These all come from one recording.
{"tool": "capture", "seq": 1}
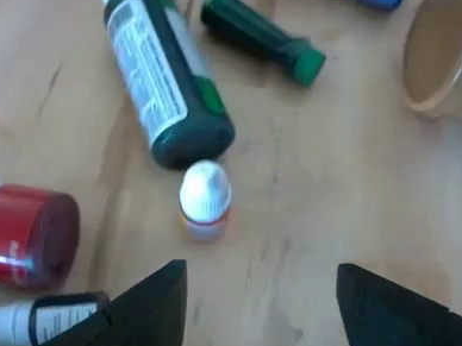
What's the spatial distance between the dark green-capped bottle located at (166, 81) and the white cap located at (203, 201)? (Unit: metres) 0.052
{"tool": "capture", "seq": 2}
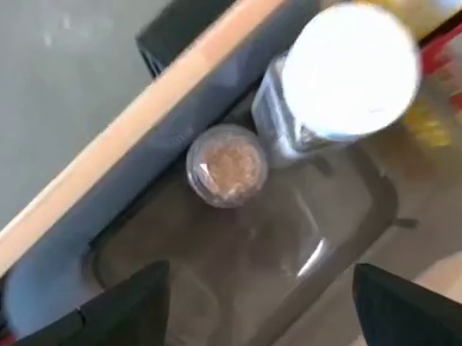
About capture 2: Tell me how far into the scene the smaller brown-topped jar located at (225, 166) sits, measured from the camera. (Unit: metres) 0.177
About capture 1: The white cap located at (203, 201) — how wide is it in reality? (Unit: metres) 0.017
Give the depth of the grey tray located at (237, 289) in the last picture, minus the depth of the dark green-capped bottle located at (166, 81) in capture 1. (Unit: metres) 0.098
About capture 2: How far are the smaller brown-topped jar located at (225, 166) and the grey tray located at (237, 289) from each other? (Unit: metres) 0.095
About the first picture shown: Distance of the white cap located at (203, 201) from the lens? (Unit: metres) 0.123
